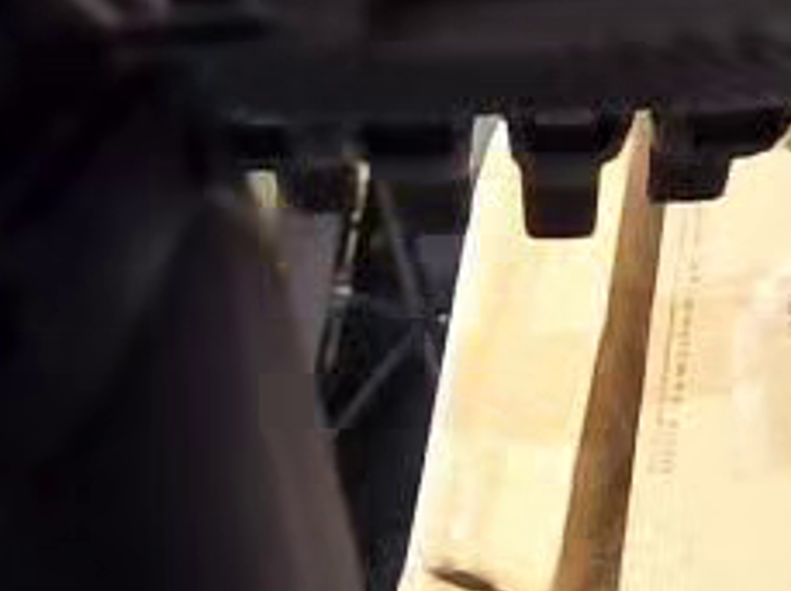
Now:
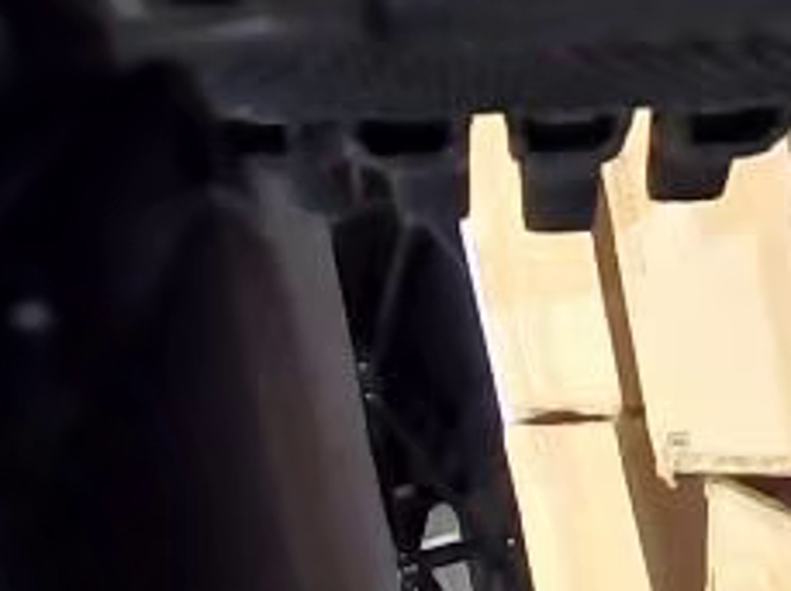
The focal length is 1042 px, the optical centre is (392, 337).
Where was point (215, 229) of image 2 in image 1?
on the gripper
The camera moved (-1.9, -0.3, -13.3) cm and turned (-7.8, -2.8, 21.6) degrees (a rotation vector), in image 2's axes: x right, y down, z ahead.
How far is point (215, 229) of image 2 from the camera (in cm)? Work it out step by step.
Same point in image 1: it moves with the camera, so can't triangulate
Depth ≈ 6.1 cm
